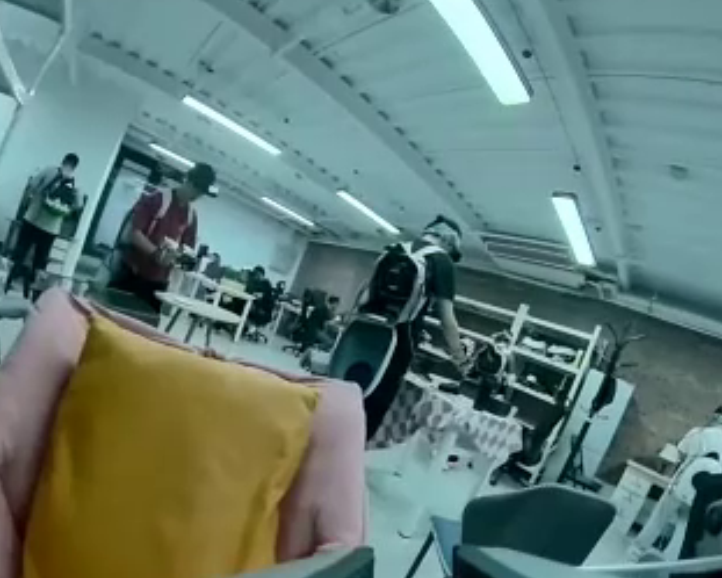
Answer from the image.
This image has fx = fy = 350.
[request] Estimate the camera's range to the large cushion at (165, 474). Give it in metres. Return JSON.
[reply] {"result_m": 0.384}
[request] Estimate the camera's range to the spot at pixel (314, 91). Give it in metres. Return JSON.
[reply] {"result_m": 3.354}
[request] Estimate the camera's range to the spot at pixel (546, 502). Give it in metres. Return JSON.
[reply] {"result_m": 0.647}
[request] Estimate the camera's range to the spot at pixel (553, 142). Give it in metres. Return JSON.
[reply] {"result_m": 2.541}
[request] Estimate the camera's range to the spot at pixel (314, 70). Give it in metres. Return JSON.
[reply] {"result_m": 2.868}
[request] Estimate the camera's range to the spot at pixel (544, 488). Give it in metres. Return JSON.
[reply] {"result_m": 0.650}
